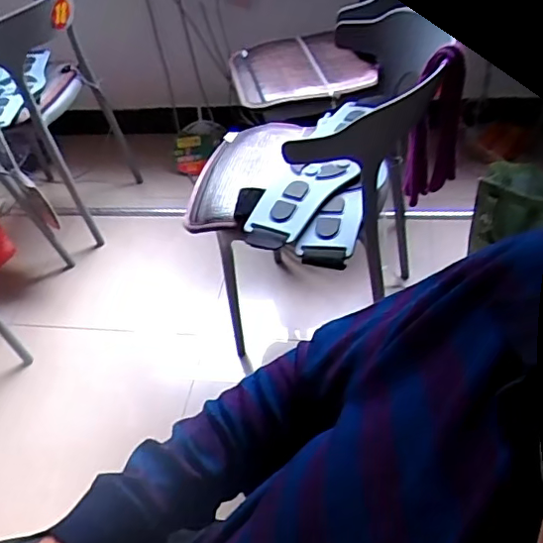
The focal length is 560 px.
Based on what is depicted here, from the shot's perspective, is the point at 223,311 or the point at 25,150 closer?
the point at 223,311

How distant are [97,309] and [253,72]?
83.5cm

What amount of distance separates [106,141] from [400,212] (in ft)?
3.80

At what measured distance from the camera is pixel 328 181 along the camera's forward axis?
1159 mm

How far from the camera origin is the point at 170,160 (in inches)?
85.19

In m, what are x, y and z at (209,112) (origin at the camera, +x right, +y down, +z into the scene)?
(-0.246, -0.632, 2.223)

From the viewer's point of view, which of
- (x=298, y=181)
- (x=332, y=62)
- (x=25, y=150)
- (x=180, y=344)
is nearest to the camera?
(x=298, y=181)

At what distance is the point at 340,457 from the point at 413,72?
44.67 inches

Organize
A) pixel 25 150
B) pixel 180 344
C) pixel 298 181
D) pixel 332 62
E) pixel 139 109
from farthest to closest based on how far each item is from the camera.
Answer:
1. pixel 139 109
2. pixel 25 150
3. pixel 332 62
4. pixel 180 344
5. pixel 298 181

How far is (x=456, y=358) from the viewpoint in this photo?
291 millimetres

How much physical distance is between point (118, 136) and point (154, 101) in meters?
0.25

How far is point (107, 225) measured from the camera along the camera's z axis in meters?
1.90

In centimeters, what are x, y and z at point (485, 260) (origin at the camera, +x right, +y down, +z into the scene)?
(12.3, -0.7, 32.2)

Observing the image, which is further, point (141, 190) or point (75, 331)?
point (141, 190)

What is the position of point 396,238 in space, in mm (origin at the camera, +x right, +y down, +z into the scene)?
(404, -107, 1801)

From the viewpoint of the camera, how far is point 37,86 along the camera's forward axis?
176.7 cm

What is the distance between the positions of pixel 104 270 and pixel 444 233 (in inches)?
43.16

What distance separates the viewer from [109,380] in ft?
5.11

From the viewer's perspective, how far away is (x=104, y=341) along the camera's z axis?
155.5 cm

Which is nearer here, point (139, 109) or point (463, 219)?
point (463, 219)

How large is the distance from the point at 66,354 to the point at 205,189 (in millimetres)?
669

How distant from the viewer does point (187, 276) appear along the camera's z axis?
70.20 inches

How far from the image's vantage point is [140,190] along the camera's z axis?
2.06 meters
